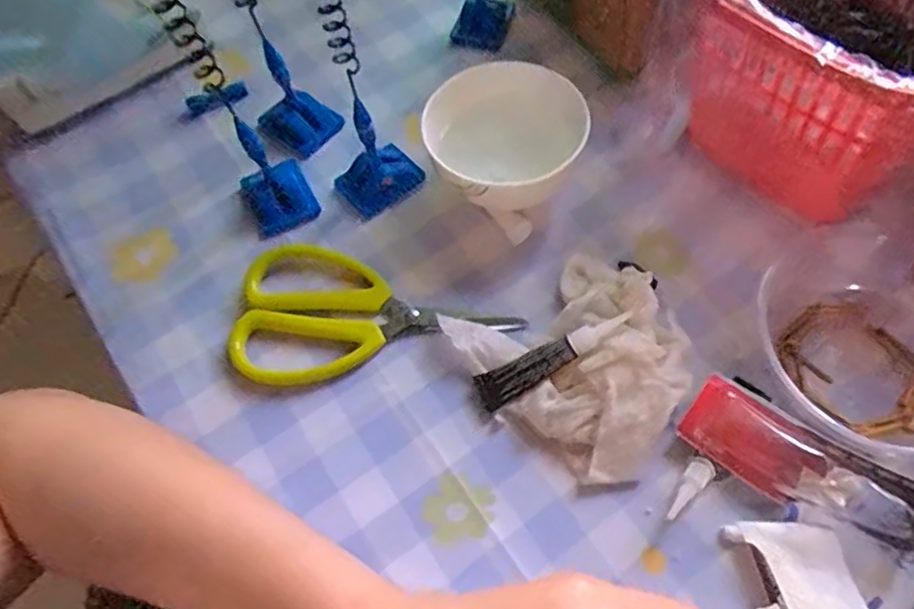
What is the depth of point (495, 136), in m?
0.327
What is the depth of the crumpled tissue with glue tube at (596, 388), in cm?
31.6
